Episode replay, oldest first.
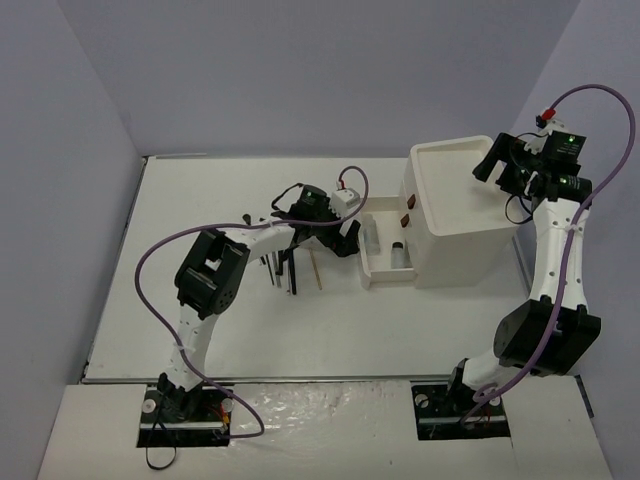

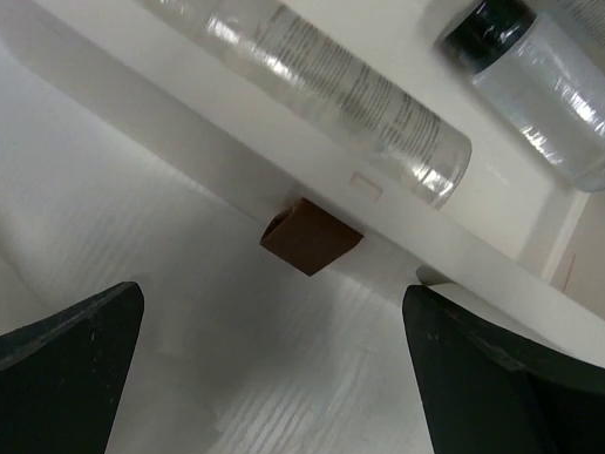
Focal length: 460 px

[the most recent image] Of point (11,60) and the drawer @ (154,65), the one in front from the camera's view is the drawer @ (154,65).
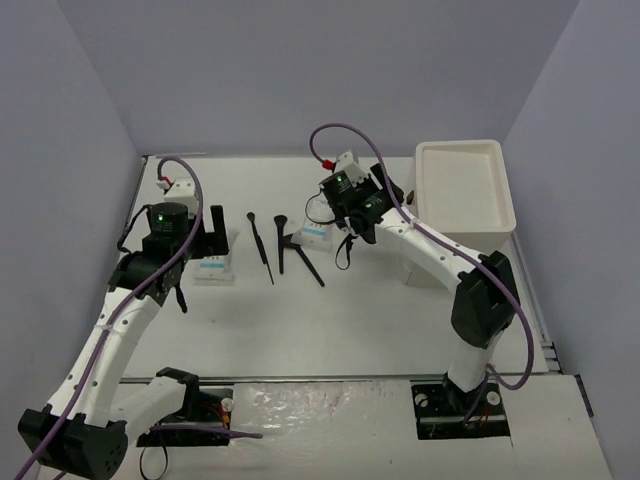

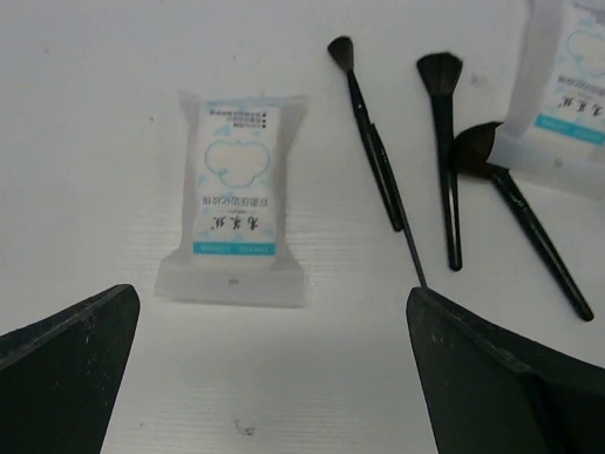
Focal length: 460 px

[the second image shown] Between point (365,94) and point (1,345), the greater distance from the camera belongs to point (365,94).
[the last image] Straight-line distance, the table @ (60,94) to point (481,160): 36 cm.
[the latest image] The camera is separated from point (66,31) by 40 cm.
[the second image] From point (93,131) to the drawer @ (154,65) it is 8 cm.
